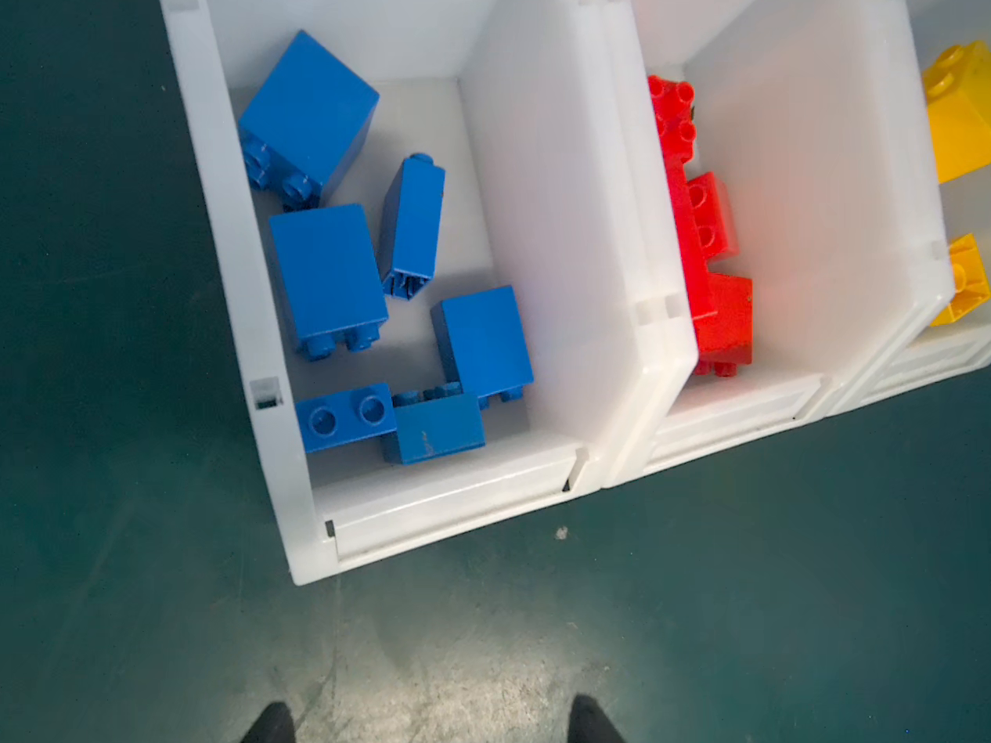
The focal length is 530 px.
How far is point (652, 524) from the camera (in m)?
0.249
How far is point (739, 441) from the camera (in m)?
0.222
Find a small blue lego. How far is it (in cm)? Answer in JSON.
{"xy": [305, 122], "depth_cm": 17.5}
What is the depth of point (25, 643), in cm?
17.7
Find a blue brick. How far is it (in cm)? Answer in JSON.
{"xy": [477, 324], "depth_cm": 20.7}
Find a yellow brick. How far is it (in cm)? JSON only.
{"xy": [973, 95], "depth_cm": 22.4}
